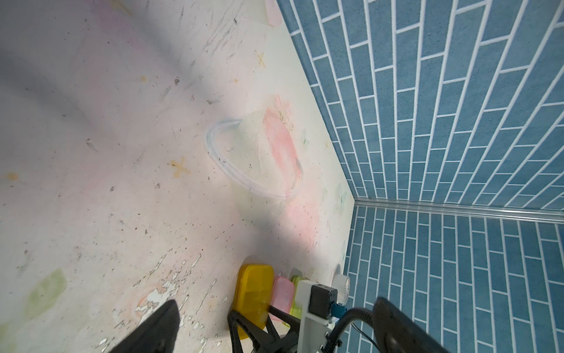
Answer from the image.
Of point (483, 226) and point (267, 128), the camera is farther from point (483, 226).
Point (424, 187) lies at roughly 75.8 centimeters from the camera.
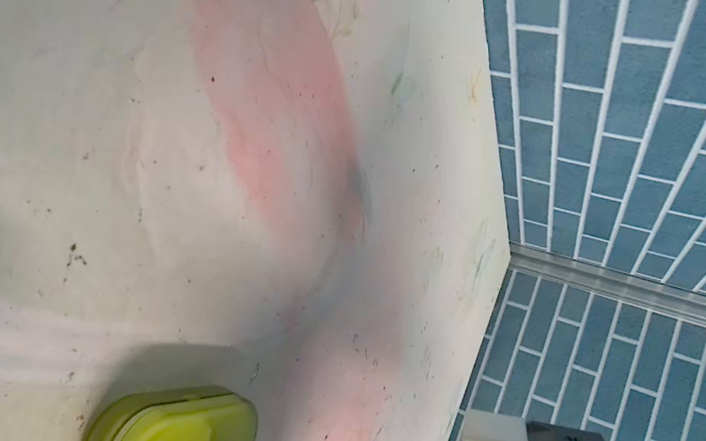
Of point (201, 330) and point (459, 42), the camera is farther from point (459, 42).
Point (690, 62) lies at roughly 41.0 centimeters from the camera.
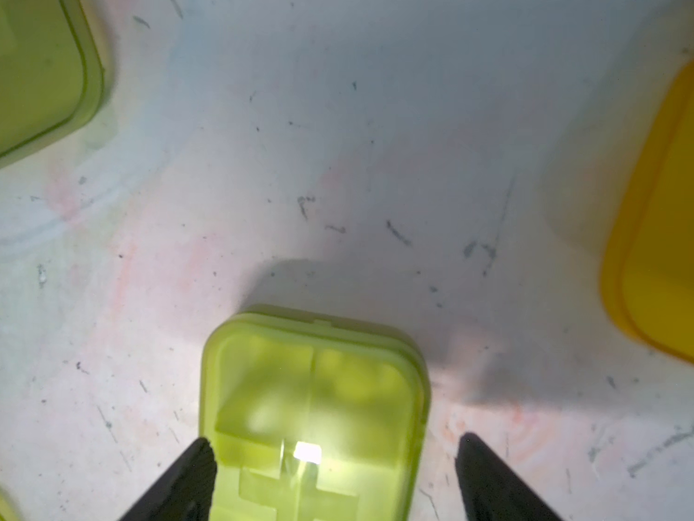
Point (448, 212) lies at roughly 10.0 centimeters from the camera.
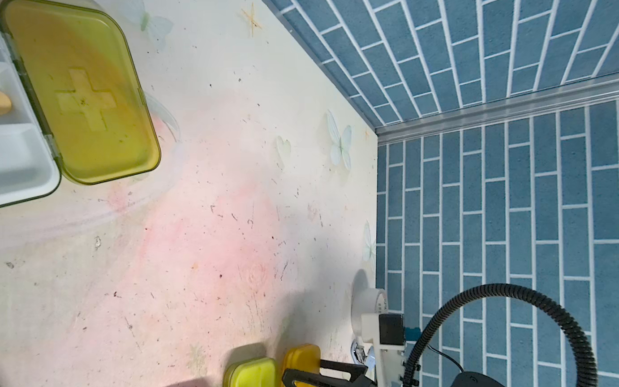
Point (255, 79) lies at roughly 36.4 centimeters from the camera.
